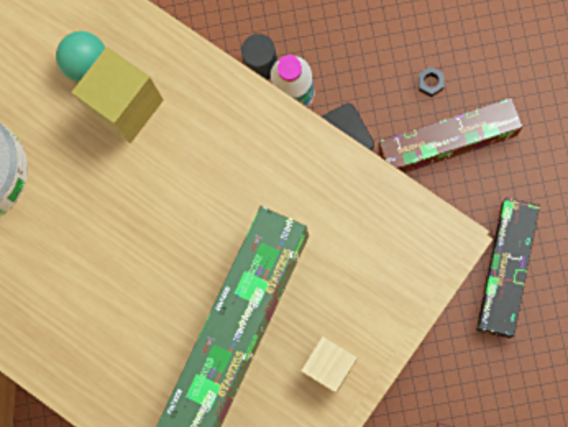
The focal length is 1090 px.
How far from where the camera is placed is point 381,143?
138.9cm

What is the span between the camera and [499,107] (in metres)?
1.387

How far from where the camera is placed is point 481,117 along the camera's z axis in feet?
4.549

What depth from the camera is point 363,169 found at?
0.850 metres

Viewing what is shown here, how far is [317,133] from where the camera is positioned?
0.858m

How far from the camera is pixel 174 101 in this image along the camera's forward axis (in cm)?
87.1

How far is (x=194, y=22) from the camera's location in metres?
1.487

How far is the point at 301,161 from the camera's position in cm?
85.4
